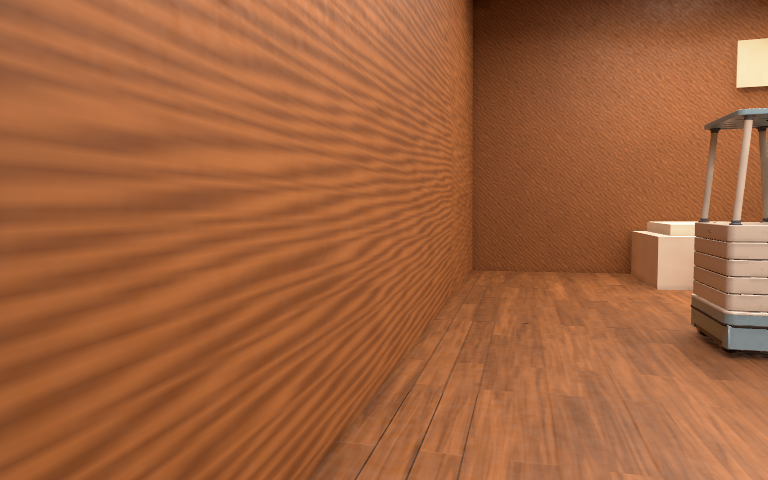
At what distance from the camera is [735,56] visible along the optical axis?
16.824ft

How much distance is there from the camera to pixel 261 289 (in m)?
1.12

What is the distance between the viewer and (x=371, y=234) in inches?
76.16

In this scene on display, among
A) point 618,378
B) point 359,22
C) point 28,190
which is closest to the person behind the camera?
point 28,190

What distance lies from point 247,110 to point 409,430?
1127 mm

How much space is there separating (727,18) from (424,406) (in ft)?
17.55

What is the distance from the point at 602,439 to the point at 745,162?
62.71 inches

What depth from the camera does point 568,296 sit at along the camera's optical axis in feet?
13.57

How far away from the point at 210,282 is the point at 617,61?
5570 millimetres

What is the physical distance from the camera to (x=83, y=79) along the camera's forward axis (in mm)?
662

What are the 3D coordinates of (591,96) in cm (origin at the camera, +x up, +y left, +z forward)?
(150.5, -217.7, 548.3)

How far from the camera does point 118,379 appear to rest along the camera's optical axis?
723 millimetres

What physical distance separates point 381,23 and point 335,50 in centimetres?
59.2

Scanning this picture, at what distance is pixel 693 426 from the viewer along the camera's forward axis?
1685mm

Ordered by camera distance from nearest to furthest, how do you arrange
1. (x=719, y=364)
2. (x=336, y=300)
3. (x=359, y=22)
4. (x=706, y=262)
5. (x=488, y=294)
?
(x=336, y=300), (x=359, y=22), (x=719, y=364), (x=706, y=262), (x=488, y=294)

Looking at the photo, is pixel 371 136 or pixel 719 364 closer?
pixel 371 136

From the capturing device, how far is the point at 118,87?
28.32 inches

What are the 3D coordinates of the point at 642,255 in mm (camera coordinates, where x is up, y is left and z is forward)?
(-148, -2461, 4976)

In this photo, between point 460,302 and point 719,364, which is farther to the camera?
point 460,302

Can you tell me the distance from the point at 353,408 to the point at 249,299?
82.0 cm

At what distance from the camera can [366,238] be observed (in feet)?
6.14

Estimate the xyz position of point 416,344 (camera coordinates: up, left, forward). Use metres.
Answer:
(-0.545, -0.170, 2.726)
